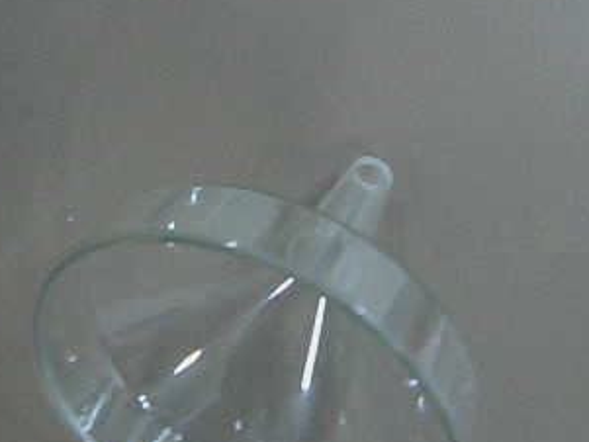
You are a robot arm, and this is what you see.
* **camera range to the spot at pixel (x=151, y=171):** 284 millimeters.
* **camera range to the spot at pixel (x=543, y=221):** 302 millimeters.
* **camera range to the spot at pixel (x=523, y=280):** 297 millimeters.
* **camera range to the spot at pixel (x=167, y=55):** 291 millimeters.
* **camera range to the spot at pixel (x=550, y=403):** 293 millimeters.
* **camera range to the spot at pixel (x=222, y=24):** 296 millimeters.
